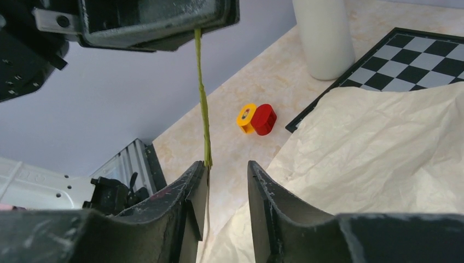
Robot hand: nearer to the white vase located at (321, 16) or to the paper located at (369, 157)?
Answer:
paper
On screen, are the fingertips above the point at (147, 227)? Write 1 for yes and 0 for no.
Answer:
1
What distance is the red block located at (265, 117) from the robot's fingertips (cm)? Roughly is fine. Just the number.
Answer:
36
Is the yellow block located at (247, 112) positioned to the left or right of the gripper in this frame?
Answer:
right
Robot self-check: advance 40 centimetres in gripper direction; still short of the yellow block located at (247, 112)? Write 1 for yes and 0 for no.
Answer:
0
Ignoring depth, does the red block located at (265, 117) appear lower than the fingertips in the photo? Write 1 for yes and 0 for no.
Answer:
0
